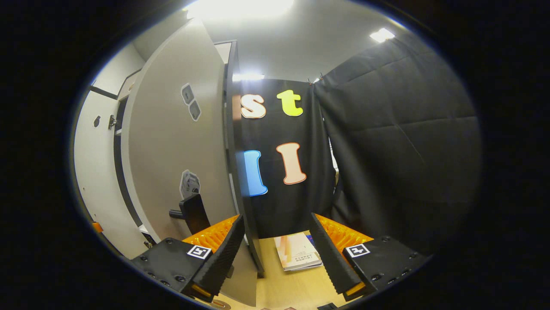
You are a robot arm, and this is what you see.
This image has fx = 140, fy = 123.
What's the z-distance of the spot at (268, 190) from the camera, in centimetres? Roughly 84.2 centimetres from the viewpoint.
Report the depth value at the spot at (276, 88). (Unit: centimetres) Estimated at 98.3 centimetres.
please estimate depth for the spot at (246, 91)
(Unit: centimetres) 88.4 centimetres.
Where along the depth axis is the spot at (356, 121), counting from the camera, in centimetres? Estimated at 66.3 centimetres.
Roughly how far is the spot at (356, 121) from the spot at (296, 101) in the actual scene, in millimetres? ~542 millimetres
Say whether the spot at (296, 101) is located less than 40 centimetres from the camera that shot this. No.
